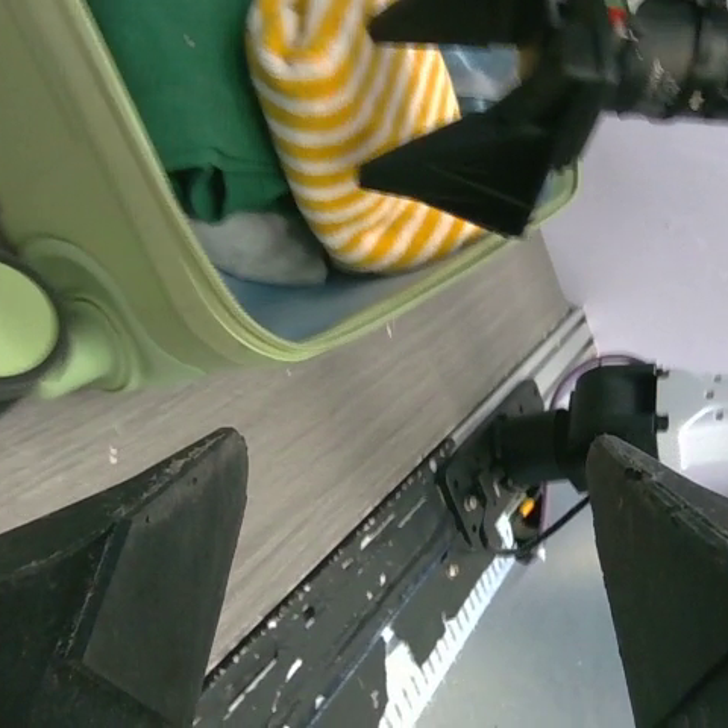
[request] From the viewpoint of someone looking back toward the camera, is the cloth at pixel (173, 38) on their right or left?
[reply] Right.
[request] If I push the cloth at pixel (173, 38) from its left side, will it move toward the centre or away from the centre of the photo?
[reply] Toward the centre.
